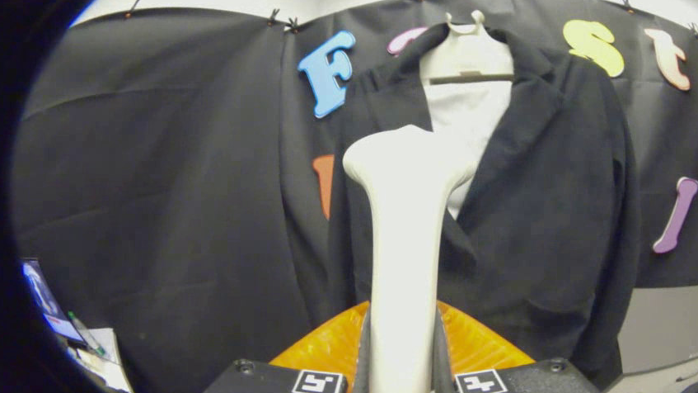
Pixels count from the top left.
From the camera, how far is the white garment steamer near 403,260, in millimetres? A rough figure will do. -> Approx. 123 millimeters.
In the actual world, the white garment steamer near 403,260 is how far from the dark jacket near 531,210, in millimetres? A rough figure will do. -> Approx. 214 millimeters.
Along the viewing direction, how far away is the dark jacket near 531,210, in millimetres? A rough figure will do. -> Approx. 245 millimeters.
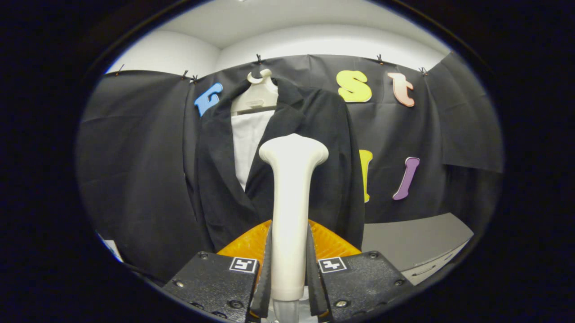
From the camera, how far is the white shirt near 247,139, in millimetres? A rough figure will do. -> Approx. 303 millimeters.
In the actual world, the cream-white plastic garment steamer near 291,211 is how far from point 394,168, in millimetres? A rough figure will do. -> Approx. 732 millimeters.
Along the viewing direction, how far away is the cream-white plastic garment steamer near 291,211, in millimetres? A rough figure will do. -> Approx. 118 millimeters.
